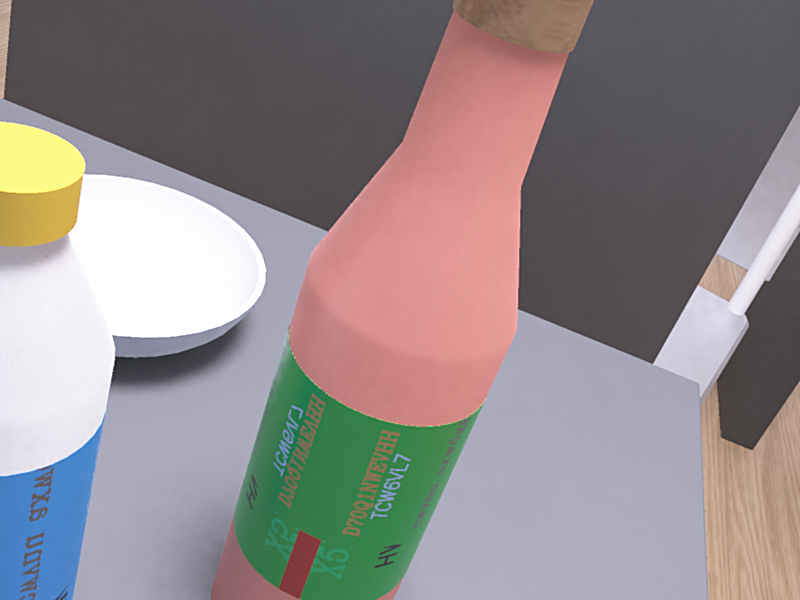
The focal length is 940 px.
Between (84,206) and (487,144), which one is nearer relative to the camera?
(487,144)

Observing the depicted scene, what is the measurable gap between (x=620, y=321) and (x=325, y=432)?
1.645 feet

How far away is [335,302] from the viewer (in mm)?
237

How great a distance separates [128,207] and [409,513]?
0.876ft

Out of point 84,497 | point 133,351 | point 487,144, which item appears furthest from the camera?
point 133,351

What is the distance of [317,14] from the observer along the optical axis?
0.66 m

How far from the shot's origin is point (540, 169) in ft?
2.21

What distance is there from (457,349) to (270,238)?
0.31 metres

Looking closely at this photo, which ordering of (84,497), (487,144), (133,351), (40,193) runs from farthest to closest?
(133,351)
(84,497)
(487,144)
(40,193)

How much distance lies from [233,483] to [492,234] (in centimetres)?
18.6

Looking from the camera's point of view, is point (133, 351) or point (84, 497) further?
point (133, 351)

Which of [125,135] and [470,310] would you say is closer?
[470,310]

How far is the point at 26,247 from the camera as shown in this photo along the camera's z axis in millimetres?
198

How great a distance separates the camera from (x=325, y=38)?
0.67 m

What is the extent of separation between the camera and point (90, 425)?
0.745 feet

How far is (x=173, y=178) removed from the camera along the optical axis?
55.0 centimetres

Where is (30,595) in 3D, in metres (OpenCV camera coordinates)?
(-0.096, 0.077, 0.244)

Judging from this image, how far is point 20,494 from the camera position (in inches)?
8.64

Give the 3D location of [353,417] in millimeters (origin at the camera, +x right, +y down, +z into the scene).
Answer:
(-12, 31, 245)

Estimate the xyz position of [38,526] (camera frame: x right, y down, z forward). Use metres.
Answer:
(-0.089, 0.056, 0.230)

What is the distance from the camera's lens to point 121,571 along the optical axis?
1.049 ft

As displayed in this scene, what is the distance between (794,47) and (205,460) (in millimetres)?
455

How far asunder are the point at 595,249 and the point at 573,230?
0.072ft
